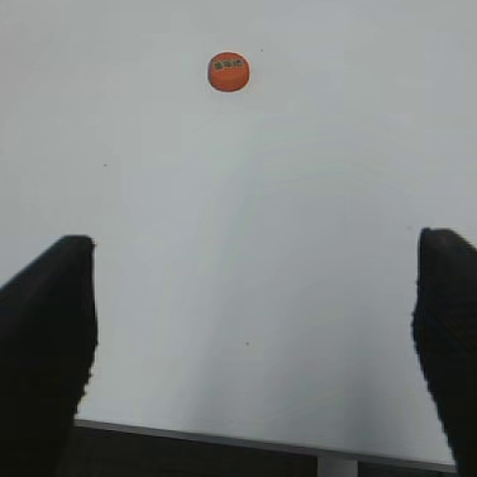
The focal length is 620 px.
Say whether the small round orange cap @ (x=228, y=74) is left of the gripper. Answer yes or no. yes
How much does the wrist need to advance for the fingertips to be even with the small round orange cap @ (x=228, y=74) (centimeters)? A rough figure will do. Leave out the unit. 32
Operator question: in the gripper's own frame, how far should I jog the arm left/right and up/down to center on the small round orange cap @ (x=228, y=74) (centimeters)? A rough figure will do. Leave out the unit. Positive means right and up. [-2, -6]
